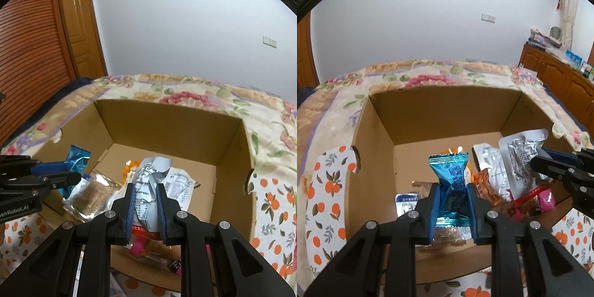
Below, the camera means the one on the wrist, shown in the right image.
Seen from the camera, the blue candy pack near (449, 169) lies at a depth of 4.7 inches.
Seen from the camera, point (400, 173) lies at a depth of 9.8 inches.
Seen from the camera, point (478, 135) lies at a depth of 12.9 inches.
Seen from the camera, point (530, 116) lies at a depth of 9.8 inches.
Seen from the camera, point (502, 105) lies at a depth of 11.0 inches.
